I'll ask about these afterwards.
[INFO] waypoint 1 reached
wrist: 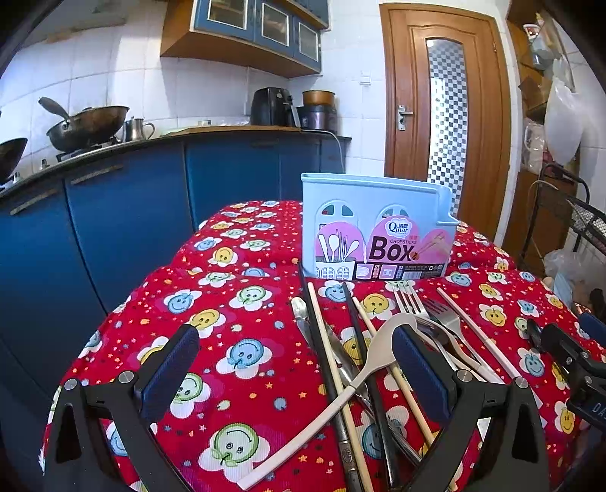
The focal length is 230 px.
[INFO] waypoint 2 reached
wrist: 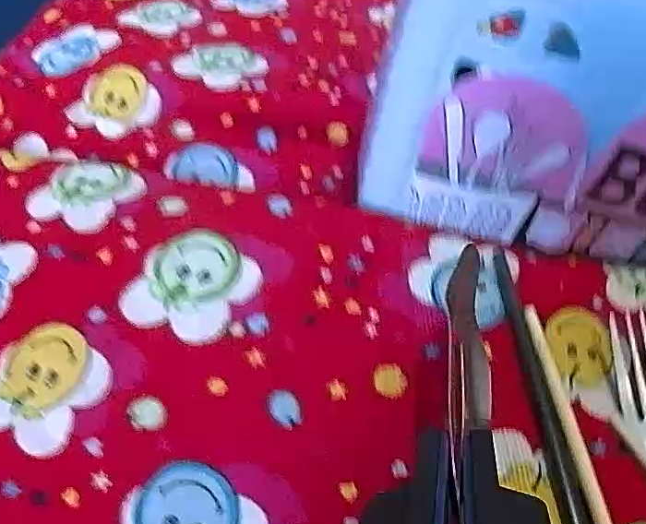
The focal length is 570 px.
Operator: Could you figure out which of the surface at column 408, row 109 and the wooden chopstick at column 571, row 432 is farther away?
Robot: The surface at column 408, row 109
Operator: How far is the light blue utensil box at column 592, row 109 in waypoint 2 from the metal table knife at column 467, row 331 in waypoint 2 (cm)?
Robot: 7.7 centimetres
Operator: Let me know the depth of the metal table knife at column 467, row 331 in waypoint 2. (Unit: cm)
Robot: 14.7 centimetres
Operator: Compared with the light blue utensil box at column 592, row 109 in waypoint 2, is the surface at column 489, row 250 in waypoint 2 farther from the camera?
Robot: Yes
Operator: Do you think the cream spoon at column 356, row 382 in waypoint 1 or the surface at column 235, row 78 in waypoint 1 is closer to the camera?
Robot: The cream spoon at column 356, row 382 in waypoint 1
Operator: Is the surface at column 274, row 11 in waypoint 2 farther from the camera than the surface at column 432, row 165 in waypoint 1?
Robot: No
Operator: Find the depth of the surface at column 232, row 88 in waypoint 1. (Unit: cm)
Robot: 112.4 centimetres
